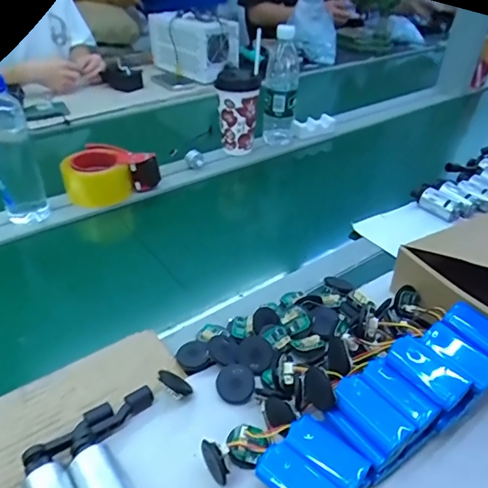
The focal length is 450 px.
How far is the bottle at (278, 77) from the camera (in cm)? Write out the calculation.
Endpoints: (287, 24), (273, 145)
Real span ≈ 24.5 cm
Apparent span = sqrt((287 - 273)^2 + (145 - 24)^2) = 122 px
Depth = focal length * real span / apparent span = 450 * 24.5 / 122 = 90.4 cm
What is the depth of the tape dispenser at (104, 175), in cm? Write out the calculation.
Endpoints: (61, 175), (160, 175)
Real span ≈ 17.0 cm
Apparent span = 160 - 61 = 99 px
Depth = focal length * real span / apparent span = 450 * 17.0 / 99 = 77.3 cm
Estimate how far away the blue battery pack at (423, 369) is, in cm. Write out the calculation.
Endpoints: (392, 344), (461, 400)
Real span ≈ 8.0 cm
Apparent span = sqrt((461 - 392)^2 + (400 - 344)^2) = 89 px
Depth = focal length * real span / apparent span = 450 * 8.0 / 89 = 40.4 cm
